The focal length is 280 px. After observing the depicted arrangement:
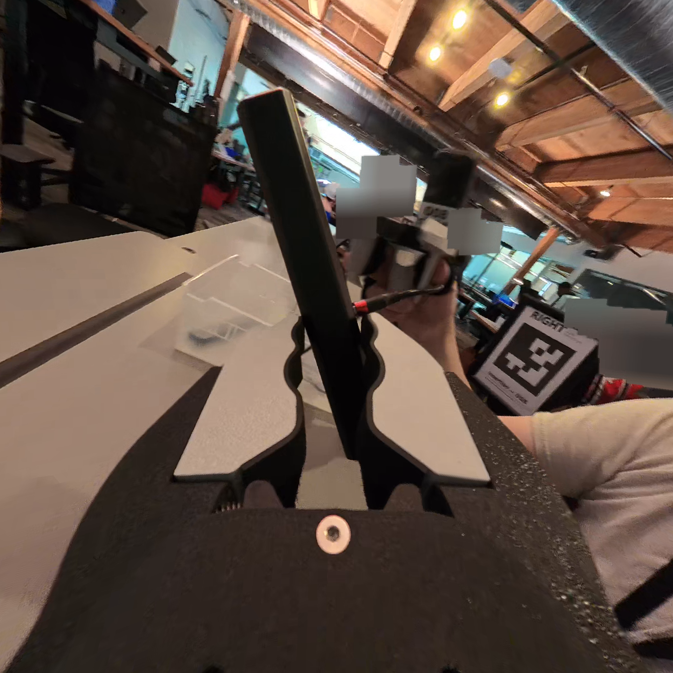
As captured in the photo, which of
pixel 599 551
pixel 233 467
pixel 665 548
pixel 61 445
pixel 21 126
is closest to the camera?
pixel 233 467

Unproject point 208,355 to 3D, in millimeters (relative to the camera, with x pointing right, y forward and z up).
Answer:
(-180, 396, -26)

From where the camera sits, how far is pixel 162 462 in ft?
0.211

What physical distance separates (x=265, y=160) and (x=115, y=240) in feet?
2.045

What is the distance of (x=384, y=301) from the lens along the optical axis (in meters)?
0.151

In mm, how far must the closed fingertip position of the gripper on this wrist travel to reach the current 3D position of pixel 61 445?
265

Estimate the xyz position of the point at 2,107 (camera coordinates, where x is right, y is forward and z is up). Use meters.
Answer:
(-1.838, 1.554, 1.259)

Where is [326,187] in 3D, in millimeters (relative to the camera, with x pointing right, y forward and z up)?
(-153, 4316, 2285)

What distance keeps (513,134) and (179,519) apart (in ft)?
20.966

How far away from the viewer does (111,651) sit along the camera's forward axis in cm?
3.7

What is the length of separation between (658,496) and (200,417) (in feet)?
1.587

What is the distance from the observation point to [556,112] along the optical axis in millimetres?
3919

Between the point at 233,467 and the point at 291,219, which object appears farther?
the point at 291,219

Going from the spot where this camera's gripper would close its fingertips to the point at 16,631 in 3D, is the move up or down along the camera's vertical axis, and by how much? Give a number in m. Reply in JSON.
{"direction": "down", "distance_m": 0.169}

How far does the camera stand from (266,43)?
4961mm

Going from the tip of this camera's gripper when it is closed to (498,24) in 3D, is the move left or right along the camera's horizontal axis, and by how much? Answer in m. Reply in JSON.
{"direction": "right", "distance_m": 1.870}

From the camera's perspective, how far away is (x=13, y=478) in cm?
20.4

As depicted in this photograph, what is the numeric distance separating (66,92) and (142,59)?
22.10 inches

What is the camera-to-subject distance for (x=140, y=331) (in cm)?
38.9

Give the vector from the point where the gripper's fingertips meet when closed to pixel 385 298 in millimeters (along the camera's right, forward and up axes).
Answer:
(27, 6, 12)

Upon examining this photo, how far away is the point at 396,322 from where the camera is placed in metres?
0.298

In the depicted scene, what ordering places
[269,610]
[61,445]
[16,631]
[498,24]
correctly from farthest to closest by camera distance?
[498,24]
[61,445]
[16,631]
[269,610]

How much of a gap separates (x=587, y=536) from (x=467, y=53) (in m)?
5.688

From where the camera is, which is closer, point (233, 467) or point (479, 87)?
point (233, 467)

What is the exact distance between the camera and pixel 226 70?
4.928 meters

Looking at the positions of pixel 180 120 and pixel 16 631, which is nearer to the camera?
pixel 16 631

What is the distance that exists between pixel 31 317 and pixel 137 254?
286 mm
